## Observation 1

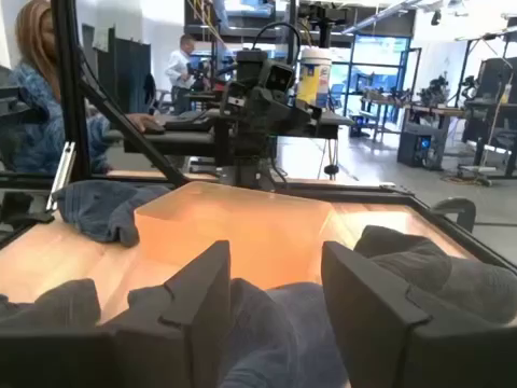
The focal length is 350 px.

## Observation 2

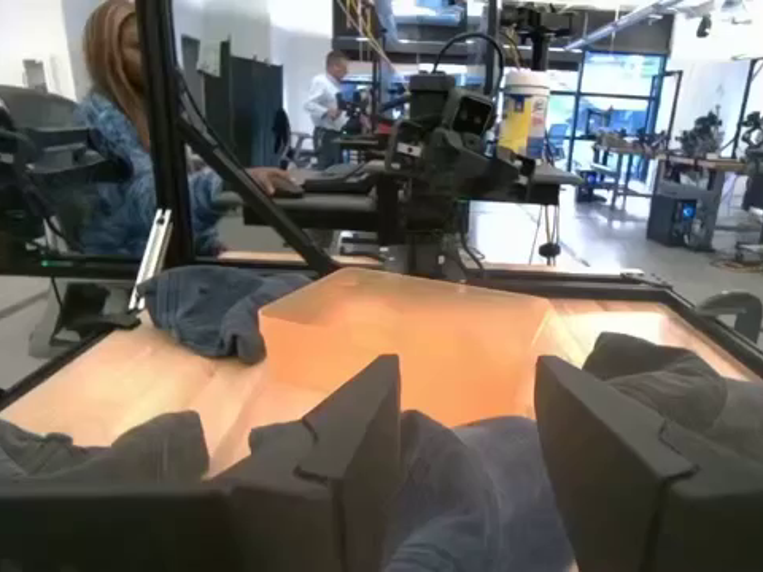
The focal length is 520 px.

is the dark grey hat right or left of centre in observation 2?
right
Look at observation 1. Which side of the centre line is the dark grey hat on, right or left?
right
